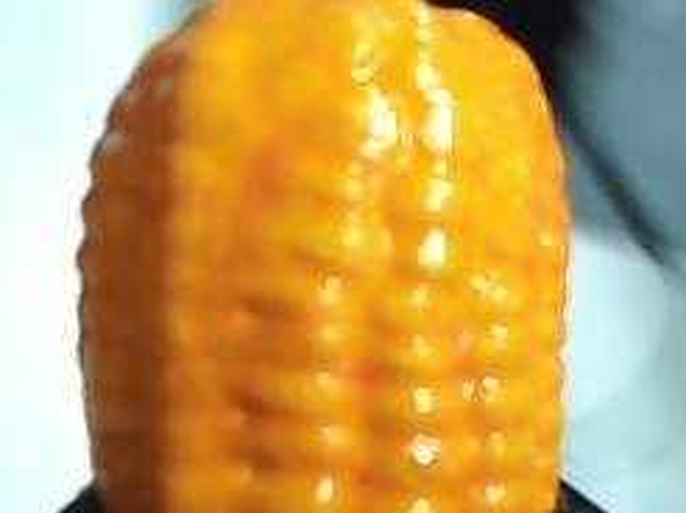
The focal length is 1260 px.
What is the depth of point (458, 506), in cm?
10.8
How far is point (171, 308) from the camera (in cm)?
10.6
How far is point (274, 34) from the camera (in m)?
0.11
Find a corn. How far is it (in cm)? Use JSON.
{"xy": [327, 433], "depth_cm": 10.4}
